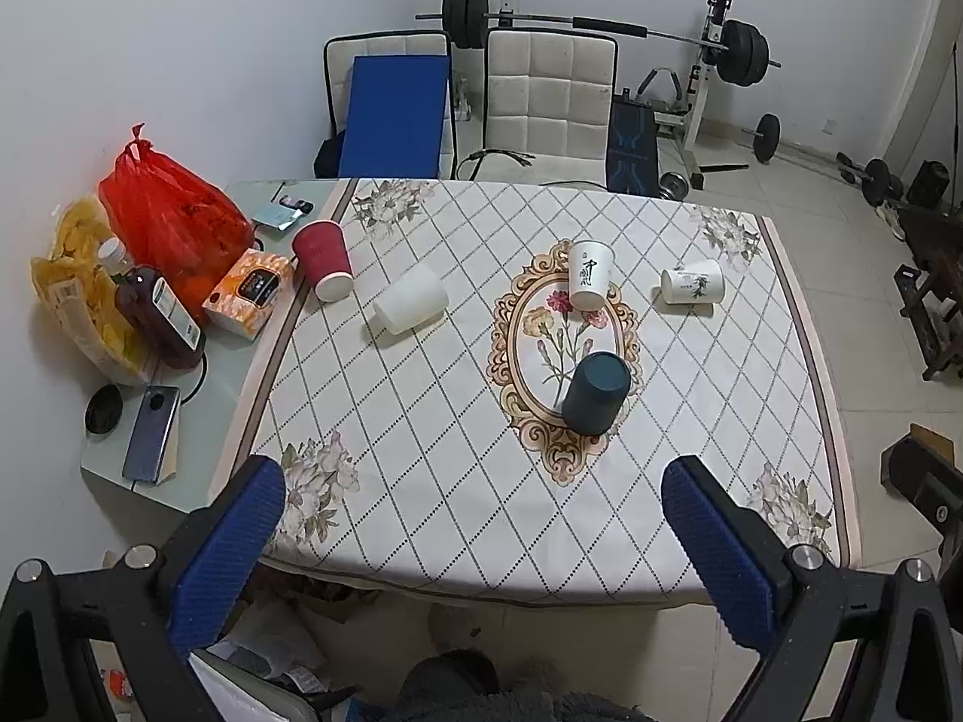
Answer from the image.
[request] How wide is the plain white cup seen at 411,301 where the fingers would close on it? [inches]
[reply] approximately 2.6 in
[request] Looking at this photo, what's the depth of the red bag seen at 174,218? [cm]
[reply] approximately 60.7 cm
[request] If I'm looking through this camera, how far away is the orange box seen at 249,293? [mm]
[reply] approximately 645 mm
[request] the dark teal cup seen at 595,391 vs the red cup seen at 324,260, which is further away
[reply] the red cup
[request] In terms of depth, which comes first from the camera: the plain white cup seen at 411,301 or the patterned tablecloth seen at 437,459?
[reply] the patterned tablecloth
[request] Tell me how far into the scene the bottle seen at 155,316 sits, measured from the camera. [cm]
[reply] approximately 53.3 cm
